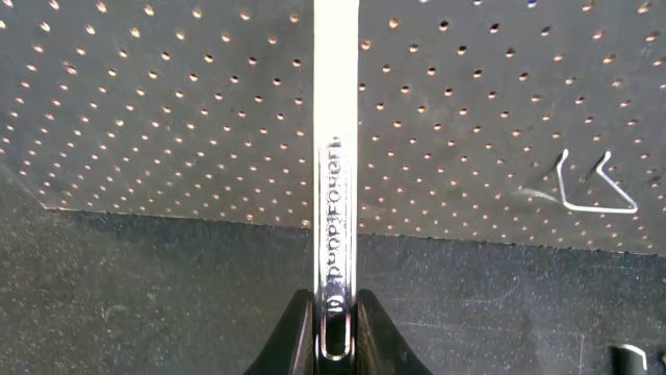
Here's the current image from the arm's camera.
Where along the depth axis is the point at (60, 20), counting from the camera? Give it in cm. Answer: Maybe 18.6cm.
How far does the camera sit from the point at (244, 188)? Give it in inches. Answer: 11.2in or so.
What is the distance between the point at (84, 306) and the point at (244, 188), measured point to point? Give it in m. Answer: roughly 0.170m
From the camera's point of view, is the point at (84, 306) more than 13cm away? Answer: yes
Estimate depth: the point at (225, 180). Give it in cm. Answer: I'd estimate 28.0cm.
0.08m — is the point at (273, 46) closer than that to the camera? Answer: no
